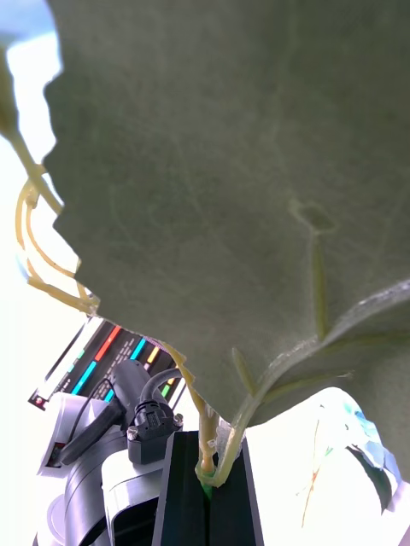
1. Does the camera see the point at (99, 363) from a shorter distance than the point at (367, 509)? Answer yes or no.
No.
2. What's the 3D distance the point at (348, 513) to the point at (99, 363)?
149.8 cm.
3. Tell me the distance from the viewpoint to the point at (278, 449).
61.7 cm.
4. From the camera's point of view, which is nearer: the point at (79, 351) or the point at (348, 513)?
The point at (348, 513).
5. How far off is the point at (362, 422) from whoever took this picture?
38.7 cm.
6. I'd like the distance from the camera to the point at (305, 502).
54.3 cm.
